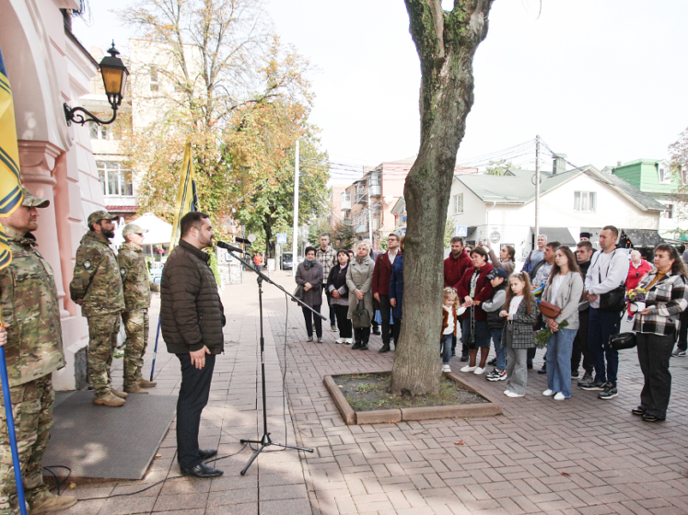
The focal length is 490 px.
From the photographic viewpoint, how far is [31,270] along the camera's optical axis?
3.27 meters

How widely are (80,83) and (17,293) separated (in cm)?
592

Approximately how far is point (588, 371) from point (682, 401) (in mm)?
1080

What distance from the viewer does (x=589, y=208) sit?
33338mm

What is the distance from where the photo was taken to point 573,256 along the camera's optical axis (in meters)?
5.53

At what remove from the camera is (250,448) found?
421 cm

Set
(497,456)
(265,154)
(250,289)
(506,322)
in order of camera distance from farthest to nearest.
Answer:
1. (250,289)
2. (265,154)
3. (506,322)
4. (497,456)

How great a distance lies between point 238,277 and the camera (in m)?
26.6

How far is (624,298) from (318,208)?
40621 millimetres

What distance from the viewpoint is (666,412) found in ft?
16.4

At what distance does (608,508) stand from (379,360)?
463 cm

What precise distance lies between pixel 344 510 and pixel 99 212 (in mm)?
3921

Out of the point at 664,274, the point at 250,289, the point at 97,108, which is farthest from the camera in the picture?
the point at 250,289

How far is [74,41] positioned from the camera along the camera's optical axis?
23.9 feet

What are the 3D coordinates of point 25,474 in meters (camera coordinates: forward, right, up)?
(3.27, -2.02, -1.39)

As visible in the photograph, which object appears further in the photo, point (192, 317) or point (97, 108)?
point (97, 108)

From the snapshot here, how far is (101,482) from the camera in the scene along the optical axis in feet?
12.0

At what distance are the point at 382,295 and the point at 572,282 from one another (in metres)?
3.43

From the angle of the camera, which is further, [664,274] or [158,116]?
[158,116]

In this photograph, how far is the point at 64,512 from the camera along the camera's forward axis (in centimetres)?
328

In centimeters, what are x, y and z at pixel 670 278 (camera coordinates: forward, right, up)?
(474, 335, -21)

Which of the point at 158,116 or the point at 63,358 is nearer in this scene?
the point at 63,358

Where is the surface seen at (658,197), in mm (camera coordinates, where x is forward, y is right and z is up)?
(39342, 26849, 5138)
